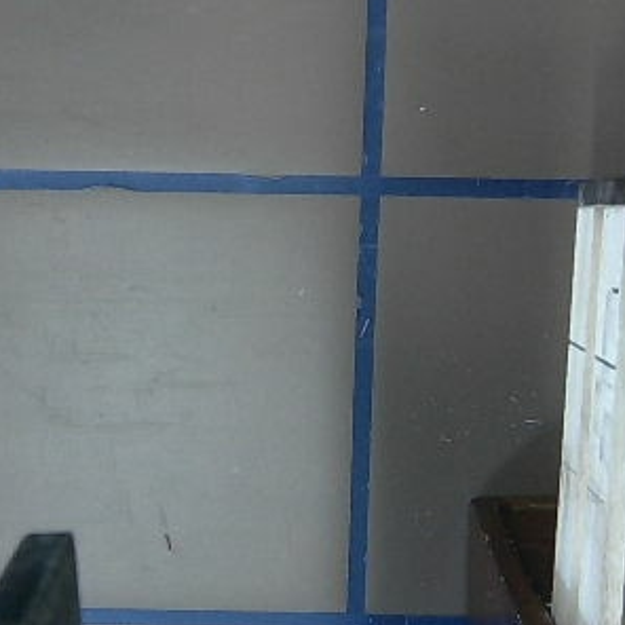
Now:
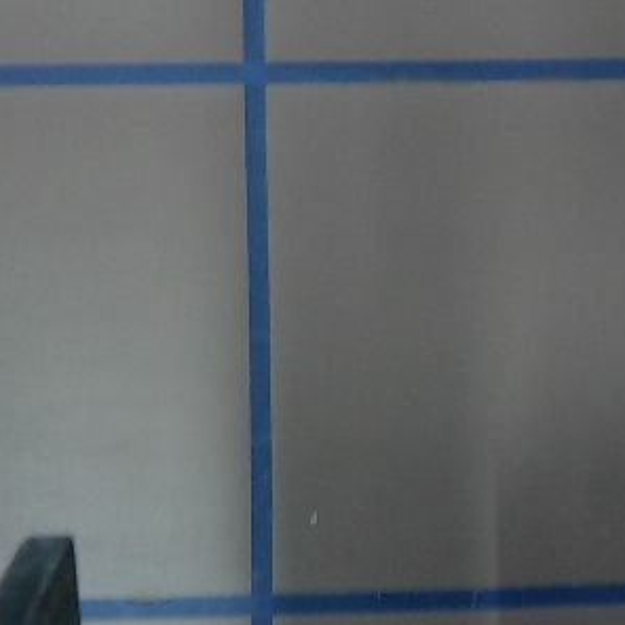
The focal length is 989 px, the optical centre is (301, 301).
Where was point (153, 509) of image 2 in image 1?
[273, 97]
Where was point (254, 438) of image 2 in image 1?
[370, 32]
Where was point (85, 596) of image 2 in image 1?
[208, 175]
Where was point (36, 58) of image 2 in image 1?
out of view
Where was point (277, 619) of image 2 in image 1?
[383, 205]
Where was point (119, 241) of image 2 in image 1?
out of view
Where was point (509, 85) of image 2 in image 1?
out of view
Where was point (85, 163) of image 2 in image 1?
out of view
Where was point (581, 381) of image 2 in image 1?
out of view
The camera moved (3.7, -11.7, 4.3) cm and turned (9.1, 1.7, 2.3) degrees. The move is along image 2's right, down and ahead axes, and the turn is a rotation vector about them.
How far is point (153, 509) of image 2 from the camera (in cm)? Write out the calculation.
Same point in image 1: (273, 97)
Lens distortion: small
Corrected for the turn = (273, 97) rotated by (-9.1, -1.7, -2.3) degrees = (239, 259)
Shift in y = 259 - 509 = -250 px
Pixels from centre = 259 - 301 = -42 px
Depth = (focal length · move down - pixels from centre · move ahead) / shift = (989 · (-11.7) - (-42) · 4.3) / (-250) = (-11571.3 - (-180.6)) / (-250) = -11390.7 / (-250) = 45.6 cm
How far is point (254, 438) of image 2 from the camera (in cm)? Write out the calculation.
Same point in image 1: (370, 32)
Lens distortion: small
Corrected for the turn = (370, 32) rotated by (-9.1, -1.7, -2.3) degrees = (331, 193)
Shift in y = 193 - 438 = -245 px
Pixels from centre = 193 - 301 = -108 px
Depth = (focal length · move down - pixels from centre · move ahead) / shift = (989 · (-11.7) - (-108) · 4.3) / (-245) = (-11571.3 - (-464.4)) / (-245) = -11106.9 / (-245) = 45.3 cm
